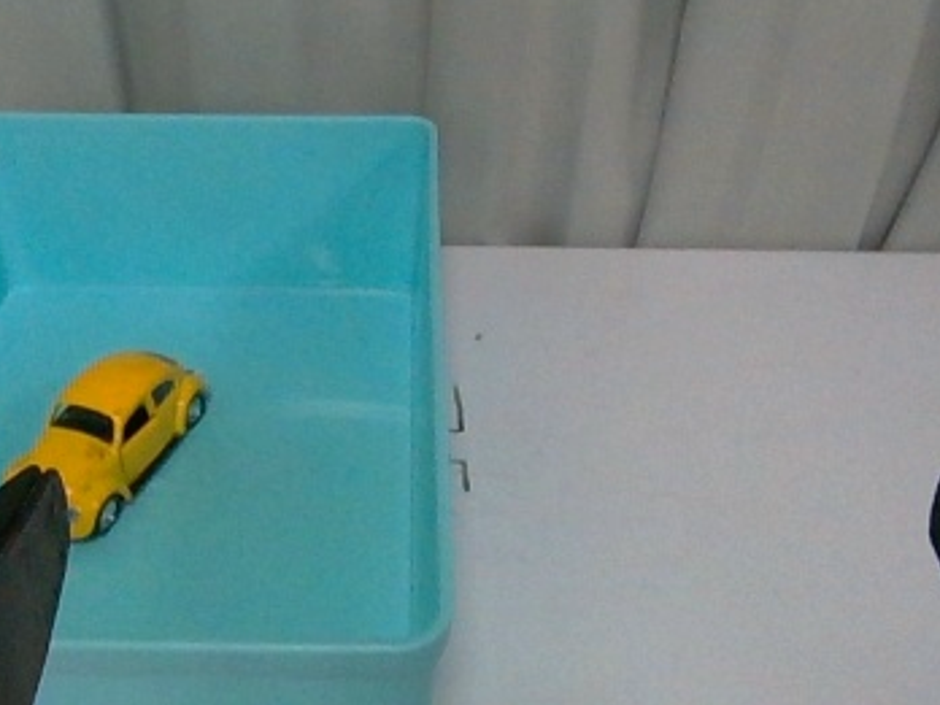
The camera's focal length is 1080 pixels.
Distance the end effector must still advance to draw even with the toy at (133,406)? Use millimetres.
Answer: 249
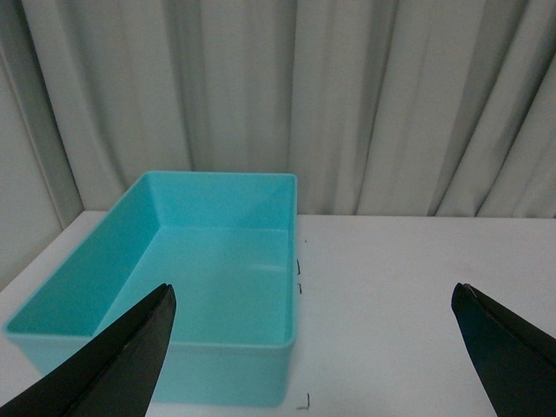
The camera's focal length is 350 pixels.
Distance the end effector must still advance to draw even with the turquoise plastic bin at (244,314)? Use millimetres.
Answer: 224
